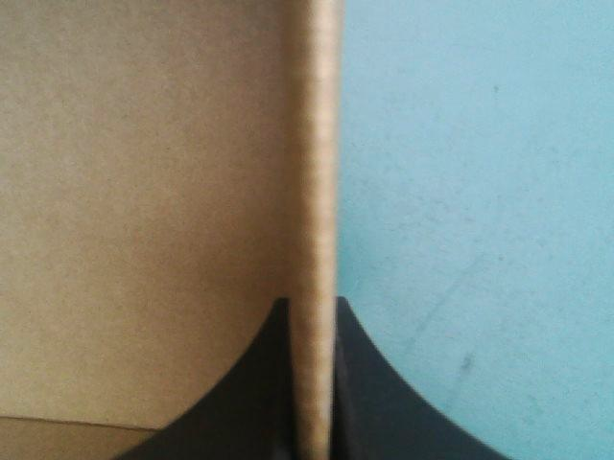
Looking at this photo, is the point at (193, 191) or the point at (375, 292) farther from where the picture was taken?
point at (375, 292)
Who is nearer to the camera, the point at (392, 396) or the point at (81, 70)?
point at (392, 396)
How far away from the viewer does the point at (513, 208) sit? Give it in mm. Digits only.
248
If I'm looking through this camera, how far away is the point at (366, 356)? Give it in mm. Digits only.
90
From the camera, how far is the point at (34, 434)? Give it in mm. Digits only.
185
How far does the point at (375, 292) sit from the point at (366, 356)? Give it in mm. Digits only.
160
